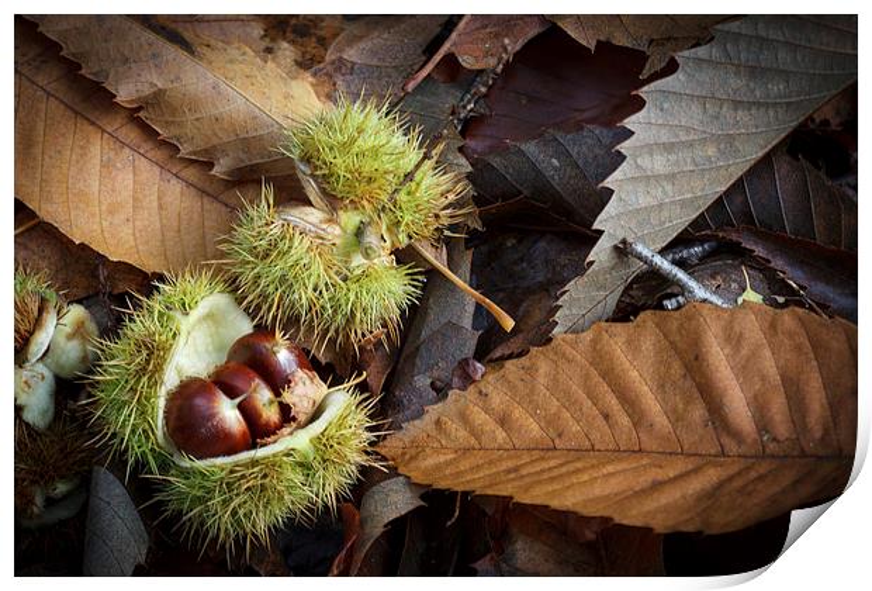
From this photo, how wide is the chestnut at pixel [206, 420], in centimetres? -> Roughly 2.5 centimetres.
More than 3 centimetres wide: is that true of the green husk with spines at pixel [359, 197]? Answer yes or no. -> Yes.
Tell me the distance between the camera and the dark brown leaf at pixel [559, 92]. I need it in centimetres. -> Roughly 43.0 centimetres.
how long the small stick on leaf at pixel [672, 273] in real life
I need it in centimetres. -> Roughly 3.5 centimetres.
